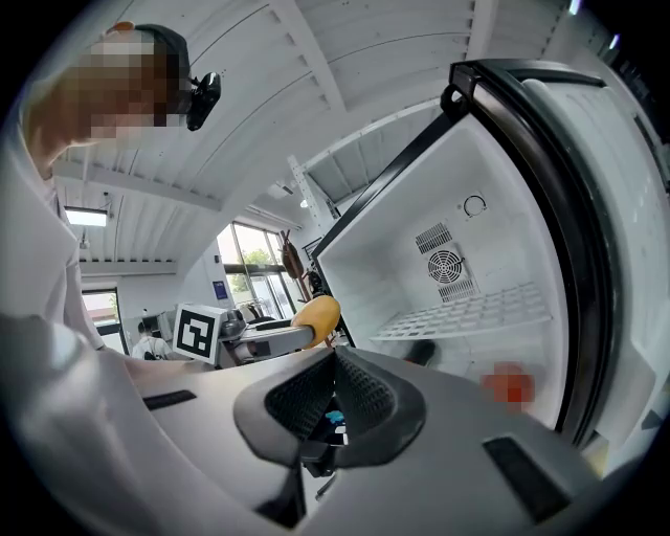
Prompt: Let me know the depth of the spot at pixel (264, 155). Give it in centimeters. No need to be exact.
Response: It's about 149 cm away.

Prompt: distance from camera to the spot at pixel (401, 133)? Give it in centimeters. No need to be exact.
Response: About 77 cm from the camera.

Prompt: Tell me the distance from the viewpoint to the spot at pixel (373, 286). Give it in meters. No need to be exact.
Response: The camera is 0.43 m from the spot at pixel (373, 286).

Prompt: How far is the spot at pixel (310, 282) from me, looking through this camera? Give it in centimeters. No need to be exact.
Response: 279 cm.

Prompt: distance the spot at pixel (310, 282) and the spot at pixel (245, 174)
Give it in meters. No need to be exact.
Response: Straight line: 1.94 m.

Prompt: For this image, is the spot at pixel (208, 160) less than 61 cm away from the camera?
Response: No

